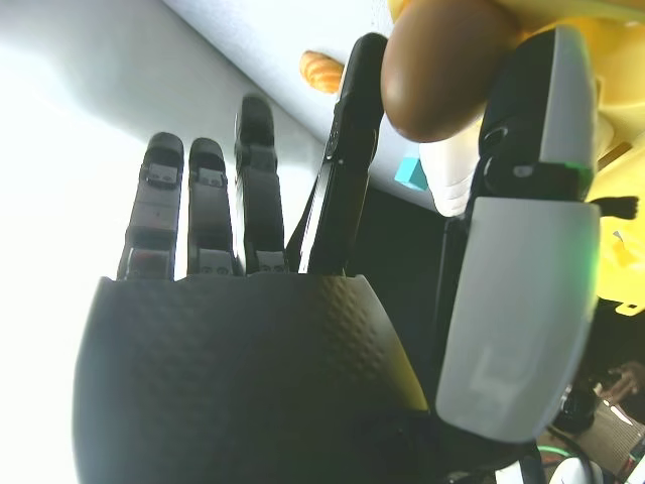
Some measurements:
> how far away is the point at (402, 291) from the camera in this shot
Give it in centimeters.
Around 63.6 cm.
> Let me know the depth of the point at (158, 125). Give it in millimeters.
Around 284 mm.
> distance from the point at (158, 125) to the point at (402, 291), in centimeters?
Around 50.4 cm.
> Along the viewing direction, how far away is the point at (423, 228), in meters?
Around 0.653 m.
